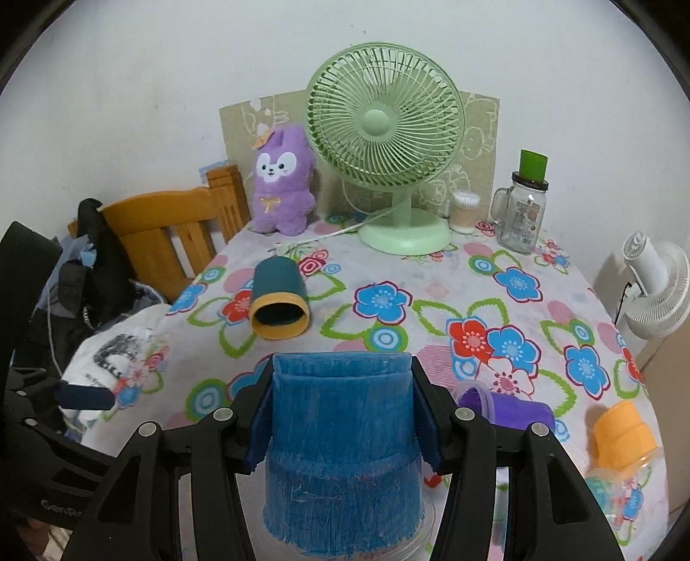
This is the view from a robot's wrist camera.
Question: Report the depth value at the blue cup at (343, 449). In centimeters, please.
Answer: 7.6 centimeters, roughly.

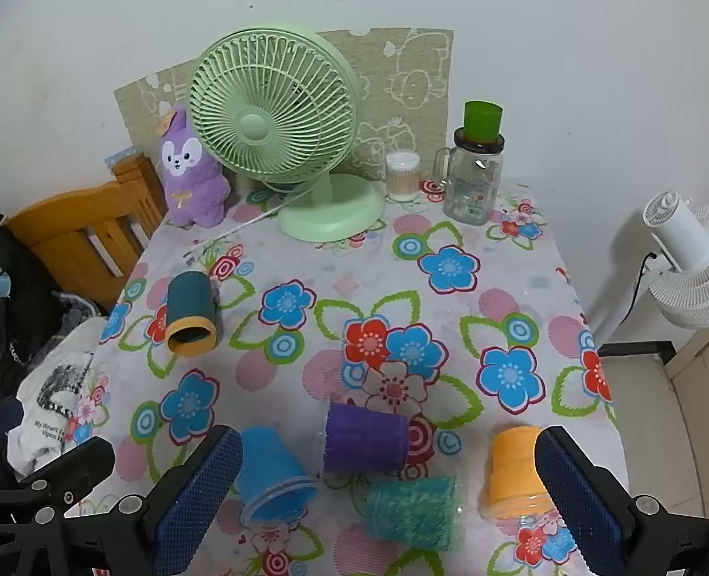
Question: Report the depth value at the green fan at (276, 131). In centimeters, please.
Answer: 35.4 centimeters, roughly.

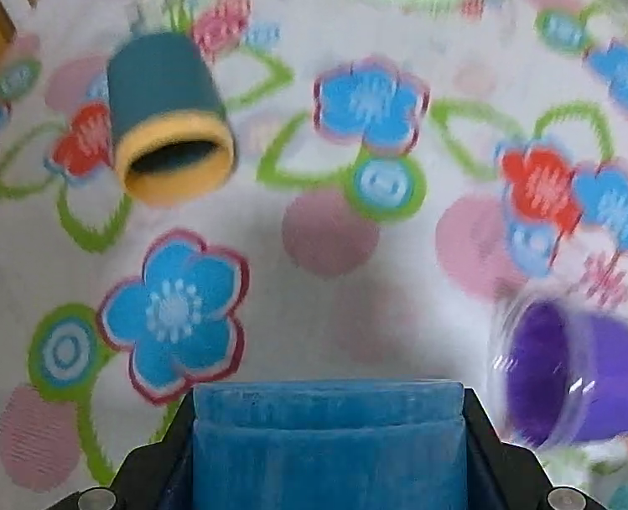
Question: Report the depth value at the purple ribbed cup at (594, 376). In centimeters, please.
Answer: 17.3 centimeters, roughly.

